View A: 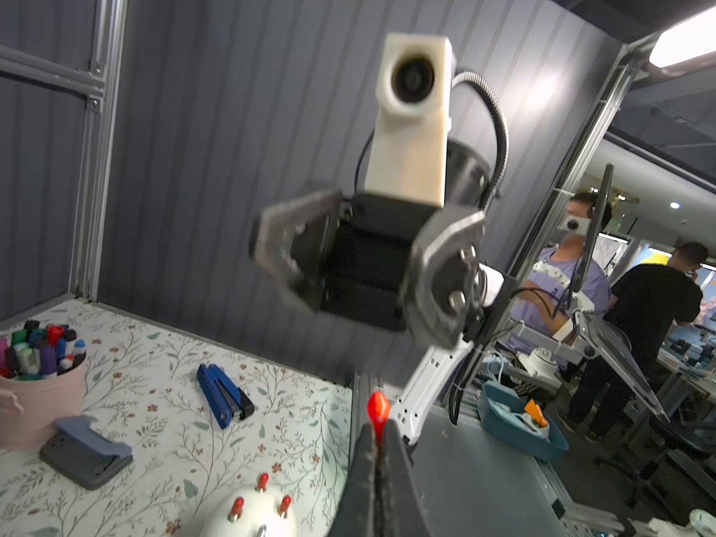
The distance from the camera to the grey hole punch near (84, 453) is 0.460 metres.
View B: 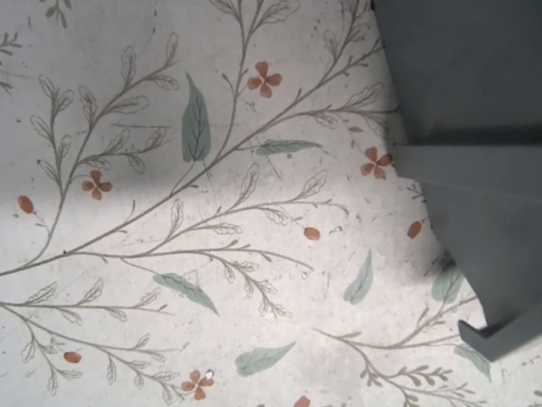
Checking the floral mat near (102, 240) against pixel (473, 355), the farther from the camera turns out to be pixel (473, 355).
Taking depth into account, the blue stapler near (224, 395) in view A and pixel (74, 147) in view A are 0.586 metres apart.
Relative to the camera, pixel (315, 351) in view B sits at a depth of 0.201 metres.
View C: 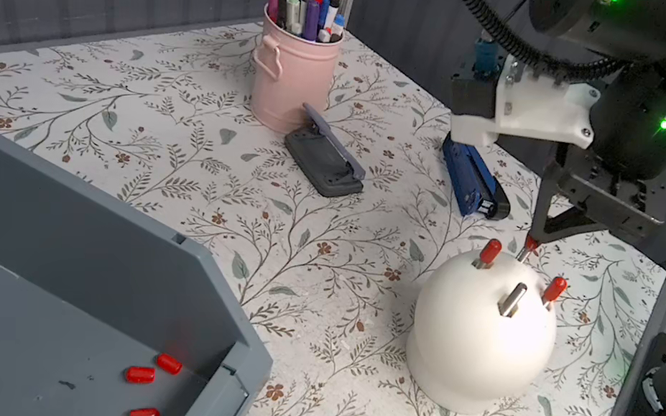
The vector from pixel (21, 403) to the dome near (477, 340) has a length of 0.311 metres.
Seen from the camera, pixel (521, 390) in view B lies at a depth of 0.217 metres.
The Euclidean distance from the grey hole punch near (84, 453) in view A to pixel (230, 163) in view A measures 0.551 metres.
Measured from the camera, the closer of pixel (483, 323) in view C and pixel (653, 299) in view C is pixel (483, 323) in view C.
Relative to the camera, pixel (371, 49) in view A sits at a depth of 0.633 metres.
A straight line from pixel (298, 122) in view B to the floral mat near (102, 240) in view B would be 0.103 metres long.
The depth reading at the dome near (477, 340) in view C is 0.348 metres.
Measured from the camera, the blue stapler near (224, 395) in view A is 0.621 metres away.
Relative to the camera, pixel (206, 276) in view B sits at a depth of 0.190 metres.
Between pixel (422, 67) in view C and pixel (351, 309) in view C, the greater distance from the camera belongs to pixel (422, 67) in view C.
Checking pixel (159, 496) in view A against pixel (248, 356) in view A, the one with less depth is pixel (159, 496) in view A.
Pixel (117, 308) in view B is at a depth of 0.186 metres.
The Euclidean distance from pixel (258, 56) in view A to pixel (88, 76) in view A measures 0.331 metres.
